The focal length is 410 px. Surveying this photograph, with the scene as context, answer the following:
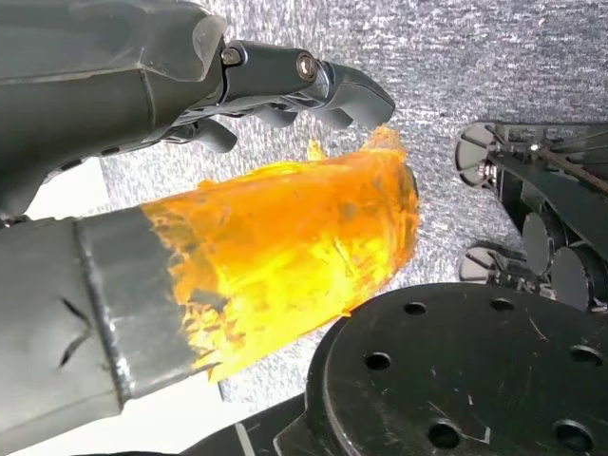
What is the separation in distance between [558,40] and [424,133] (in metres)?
0.205

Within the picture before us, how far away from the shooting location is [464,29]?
55.9 cm

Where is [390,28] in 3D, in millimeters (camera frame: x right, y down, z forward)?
(129, -297, 613)

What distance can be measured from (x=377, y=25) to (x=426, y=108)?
146 millimetres

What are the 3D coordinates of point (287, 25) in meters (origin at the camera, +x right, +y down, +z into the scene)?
(-0.029, -0.350, 0.701)

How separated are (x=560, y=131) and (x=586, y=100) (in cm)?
4.4

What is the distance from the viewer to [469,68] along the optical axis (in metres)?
0.575

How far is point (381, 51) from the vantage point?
63.7 cm

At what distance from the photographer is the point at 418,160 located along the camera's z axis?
2.216 feet

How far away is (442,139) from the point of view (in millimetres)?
640

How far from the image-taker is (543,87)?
53.3cm

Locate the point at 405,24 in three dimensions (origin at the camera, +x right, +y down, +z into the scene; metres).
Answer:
(0.147, -0.297, 0.599)

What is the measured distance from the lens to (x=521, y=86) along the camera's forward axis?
21.58 inches

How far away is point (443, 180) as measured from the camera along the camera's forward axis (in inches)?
26.28

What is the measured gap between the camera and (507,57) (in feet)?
1.779
